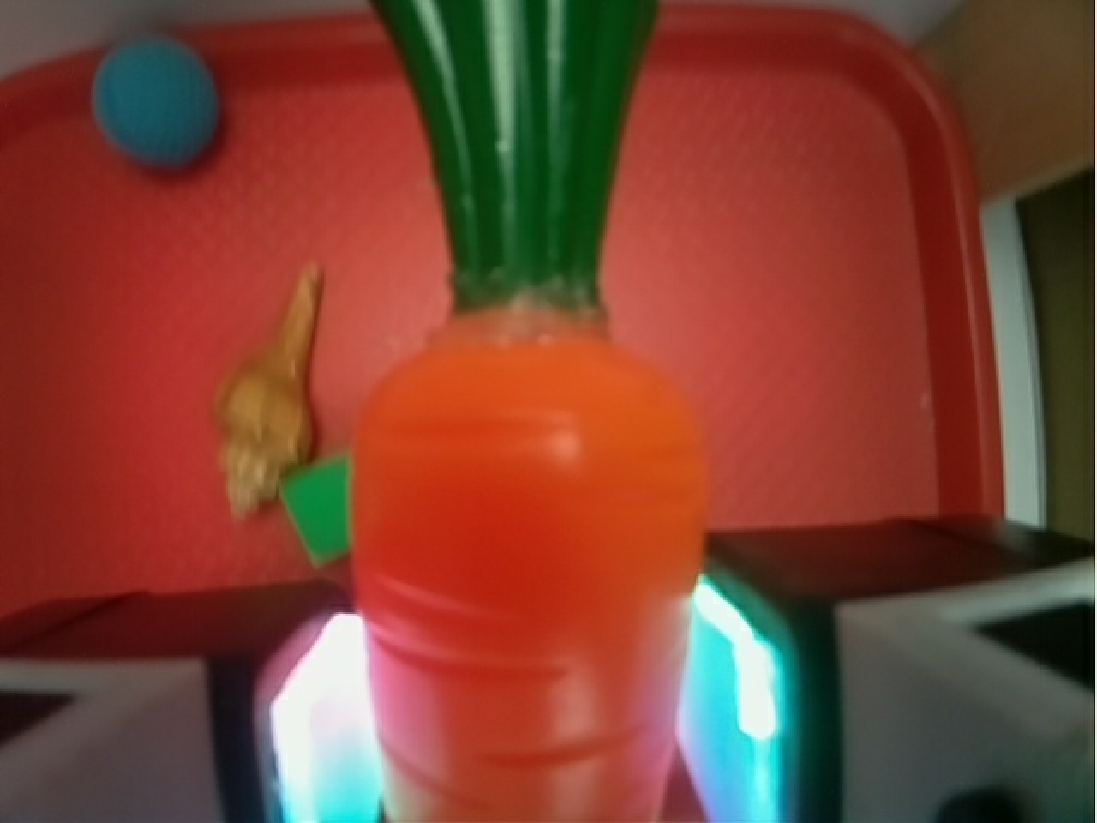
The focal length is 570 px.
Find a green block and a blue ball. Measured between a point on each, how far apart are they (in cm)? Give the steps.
Green block: pixel (317, 489), depth ≈ 18.8 cm
Blue ball: pixel (155, 93), depth ≈ 18.2 cm
Offset in the image plane ≈ 14.8 cm
Depth offset = 18.8 - 18.2 = 0.6 cm
Straight-line distance = sqrt(offset in the image plane^2 + depth offset^2) = sqrt(14.8^2 + 0.6^2) = 14.8 cm
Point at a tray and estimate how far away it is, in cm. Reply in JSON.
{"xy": [794, 266], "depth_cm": 21.2}
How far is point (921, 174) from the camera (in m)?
0.208
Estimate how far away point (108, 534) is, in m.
0.199
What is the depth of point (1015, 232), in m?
0.219
